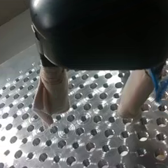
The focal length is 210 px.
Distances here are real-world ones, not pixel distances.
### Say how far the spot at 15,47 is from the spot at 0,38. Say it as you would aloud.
Three hundred twenty-five millimetres.

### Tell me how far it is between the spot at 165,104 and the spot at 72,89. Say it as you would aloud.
One hundred millimetres.

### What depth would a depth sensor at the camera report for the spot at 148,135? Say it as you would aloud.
One hundred seventy-one millimetres.

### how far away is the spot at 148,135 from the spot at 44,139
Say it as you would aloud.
Ninety-six millimetres.

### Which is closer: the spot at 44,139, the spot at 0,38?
The spot at 44,139.

